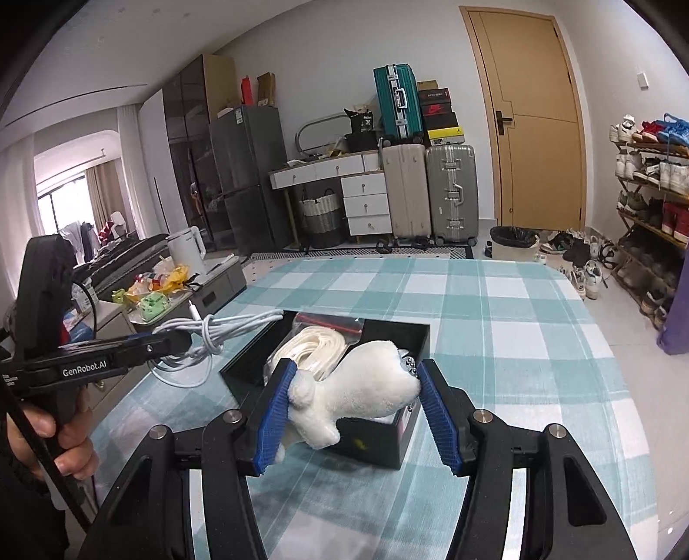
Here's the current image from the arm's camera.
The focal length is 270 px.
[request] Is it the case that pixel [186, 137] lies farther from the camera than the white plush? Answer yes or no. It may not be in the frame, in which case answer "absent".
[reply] yes
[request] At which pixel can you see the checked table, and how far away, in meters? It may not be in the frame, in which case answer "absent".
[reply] [518, 354], 0.27 m
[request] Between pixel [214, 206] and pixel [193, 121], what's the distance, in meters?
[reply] 1.02 m or so.
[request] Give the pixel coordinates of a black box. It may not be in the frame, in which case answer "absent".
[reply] [390, 441]
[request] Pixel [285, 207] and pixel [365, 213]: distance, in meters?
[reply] Around 0.83 m, point to point.
